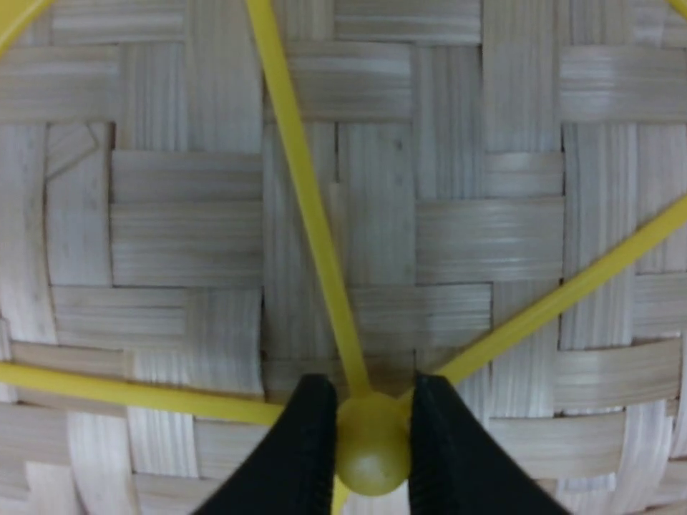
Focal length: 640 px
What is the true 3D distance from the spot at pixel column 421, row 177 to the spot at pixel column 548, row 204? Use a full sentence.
Measured point to point, the spot at pixel column 421, row 177 and the spot at pixel column 548, row 204 are 2.5 cm apart.
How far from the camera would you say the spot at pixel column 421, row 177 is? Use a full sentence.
The spot at pixel column 421, row 177 lies at roughly 12.3 cm from the camera.
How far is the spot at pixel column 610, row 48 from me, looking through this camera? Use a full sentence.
The depth of the spot at pixel column 610, row 48 is 12.0 cm.
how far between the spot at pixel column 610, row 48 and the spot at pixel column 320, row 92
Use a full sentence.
The spot at pixel column 320, row 92 lies at a distance from the spot at pixel column 610, row 48 of about 5.4 cm.
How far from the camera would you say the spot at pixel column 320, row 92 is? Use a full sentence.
From the lens, the spot at pixel column 320, row 92 is about 11.9 cm away.
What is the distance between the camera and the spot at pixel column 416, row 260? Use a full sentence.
Measured from the camera, the spot at pixel column 416, row 260 is 12.3 cm away.
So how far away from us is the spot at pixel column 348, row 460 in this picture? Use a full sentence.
From the lens, the spot at pixel column 348, row 460 is about 11.1 cm away.
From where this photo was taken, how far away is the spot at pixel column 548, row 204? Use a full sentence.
Looking through the camera, the spot at pixel column 548, row 204 is about 12.5 cm away.
